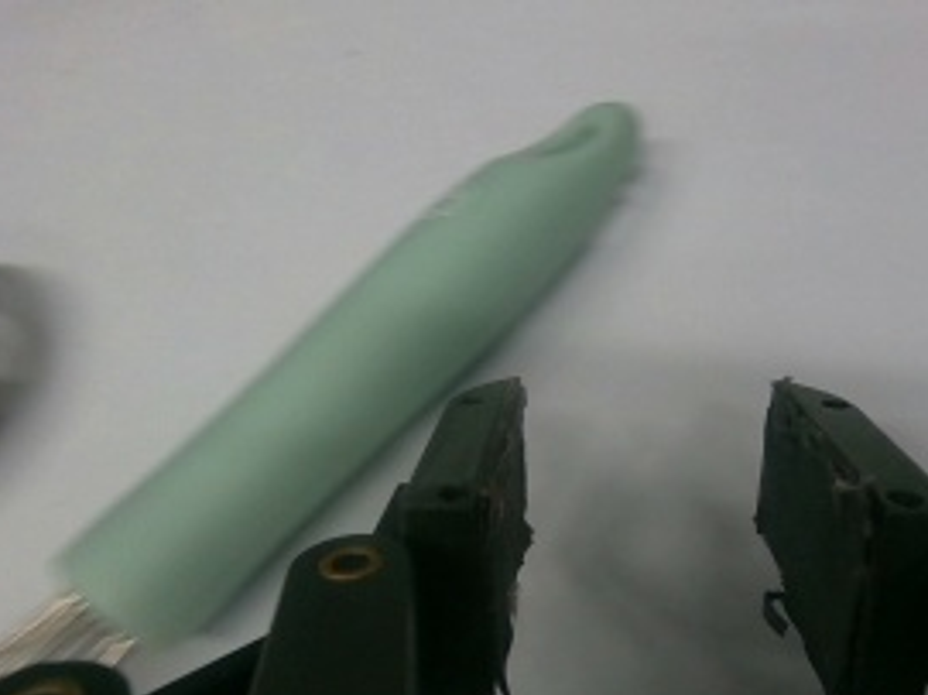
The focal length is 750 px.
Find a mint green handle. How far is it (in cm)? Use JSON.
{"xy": [166, 556], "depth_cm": 12.5}
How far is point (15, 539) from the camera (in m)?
0.139
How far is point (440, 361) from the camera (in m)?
0.134
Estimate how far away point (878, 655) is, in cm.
7.2
